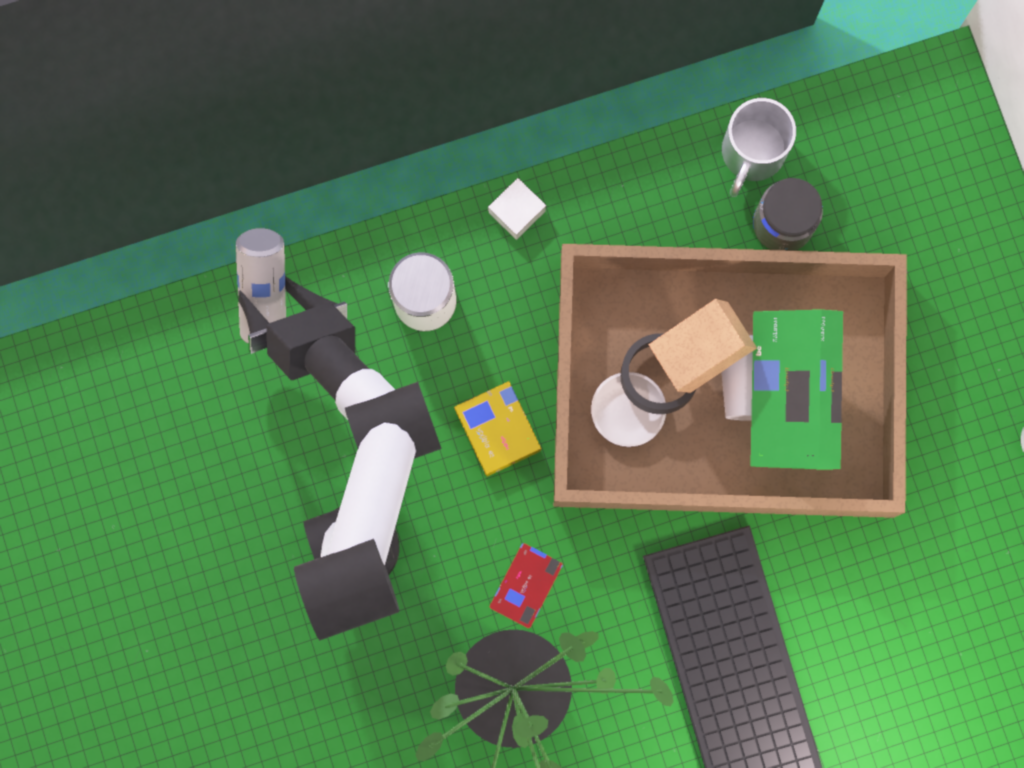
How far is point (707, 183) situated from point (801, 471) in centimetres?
36.4

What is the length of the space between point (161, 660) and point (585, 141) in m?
1.26

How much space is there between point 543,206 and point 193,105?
1.812 ft

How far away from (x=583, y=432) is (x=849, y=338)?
1.103 feet

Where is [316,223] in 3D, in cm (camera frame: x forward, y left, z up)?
(330.3, 31.2, 25.6)

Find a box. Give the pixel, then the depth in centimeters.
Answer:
(797, 389), 233.4 centimeters

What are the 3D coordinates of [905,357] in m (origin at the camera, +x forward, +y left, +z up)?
(2.389, -0.454, 0.031)

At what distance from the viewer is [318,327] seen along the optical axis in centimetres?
225.9

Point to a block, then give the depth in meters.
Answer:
(517,209), 2.461 meters

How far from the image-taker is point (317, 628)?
1.97 meters

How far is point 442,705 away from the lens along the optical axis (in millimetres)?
2099

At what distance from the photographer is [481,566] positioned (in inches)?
95.75

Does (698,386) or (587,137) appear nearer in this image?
(698,386)

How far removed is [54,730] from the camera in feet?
7.90

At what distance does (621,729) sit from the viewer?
2404 millimetres

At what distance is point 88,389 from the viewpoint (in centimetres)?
246.4

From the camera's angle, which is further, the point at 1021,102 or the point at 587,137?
the point at 587,137

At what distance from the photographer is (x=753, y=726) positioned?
7.834ft
